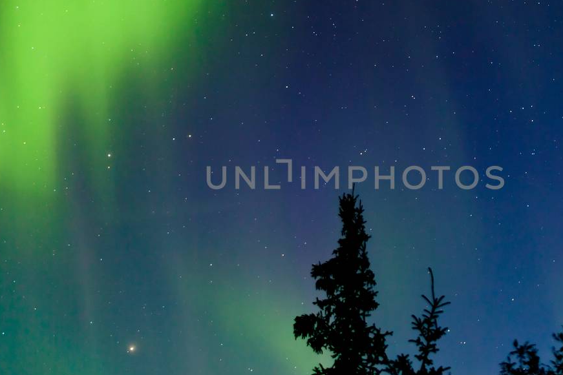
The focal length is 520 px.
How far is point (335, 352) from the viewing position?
23.0 metres

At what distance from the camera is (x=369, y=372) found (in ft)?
74.5

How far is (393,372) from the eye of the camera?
76.2 ft

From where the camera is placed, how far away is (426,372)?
23.3m
